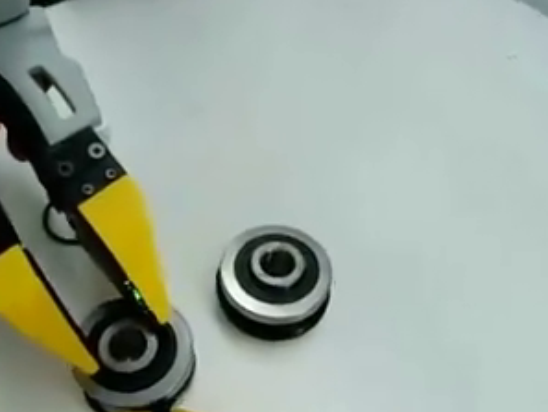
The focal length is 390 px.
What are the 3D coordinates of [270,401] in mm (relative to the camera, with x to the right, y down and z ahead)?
(2, 68, 125)

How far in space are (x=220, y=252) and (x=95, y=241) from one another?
65mm

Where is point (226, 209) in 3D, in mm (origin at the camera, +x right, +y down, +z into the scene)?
(-23, 2, 186)

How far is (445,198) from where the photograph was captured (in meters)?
0.207

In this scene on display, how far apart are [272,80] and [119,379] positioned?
0.765 feet

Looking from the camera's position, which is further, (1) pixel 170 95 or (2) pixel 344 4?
(2) pixel 344 4

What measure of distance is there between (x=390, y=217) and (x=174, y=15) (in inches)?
12.93

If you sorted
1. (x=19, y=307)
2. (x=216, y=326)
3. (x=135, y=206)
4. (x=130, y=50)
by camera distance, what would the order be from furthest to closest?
(x=130, y=50) → (x=216, y=326) → (x=135, y=206) → (x=19, y=307)

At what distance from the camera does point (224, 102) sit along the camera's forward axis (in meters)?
0.254

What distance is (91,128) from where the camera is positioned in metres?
0.116

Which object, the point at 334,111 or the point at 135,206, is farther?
the point at 334,111

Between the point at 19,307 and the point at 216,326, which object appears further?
the point at 216,326

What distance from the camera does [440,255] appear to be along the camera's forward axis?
178 millimetres

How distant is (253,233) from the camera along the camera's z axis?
0.154 meters

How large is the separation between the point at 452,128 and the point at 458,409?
0.635ft

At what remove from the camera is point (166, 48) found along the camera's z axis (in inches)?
12.50

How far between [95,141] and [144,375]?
7.7cm

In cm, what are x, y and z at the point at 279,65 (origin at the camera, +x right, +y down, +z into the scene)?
(0.9, -11.1, 30.0)

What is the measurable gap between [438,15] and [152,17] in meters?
0.384

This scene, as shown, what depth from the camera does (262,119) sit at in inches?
9.55

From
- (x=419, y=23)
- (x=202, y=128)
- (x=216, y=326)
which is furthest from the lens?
(x=419, y=23)

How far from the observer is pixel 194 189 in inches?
7.64

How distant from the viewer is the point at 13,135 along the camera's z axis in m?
0.122
